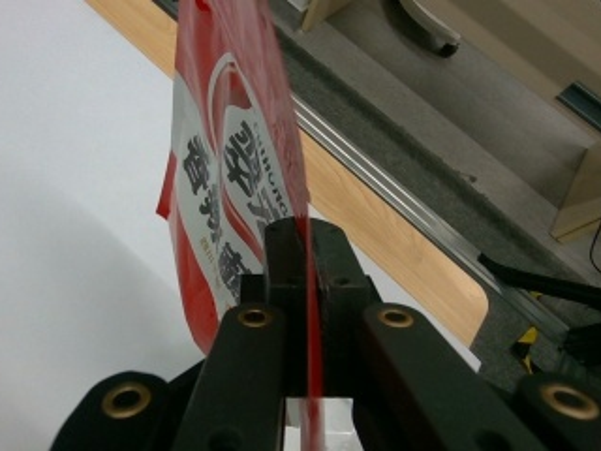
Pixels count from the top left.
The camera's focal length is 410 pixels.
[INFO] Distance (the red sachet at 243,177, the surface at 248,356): 3 in
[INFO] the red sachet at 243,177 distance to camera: 5 in
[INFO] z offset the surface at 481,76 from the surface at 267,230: 65 in
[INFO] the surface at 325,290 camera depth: 3 in
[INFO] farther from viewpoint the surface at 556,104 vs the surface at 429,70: the surface at 429,70
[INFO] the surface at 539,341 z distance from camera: 49 in
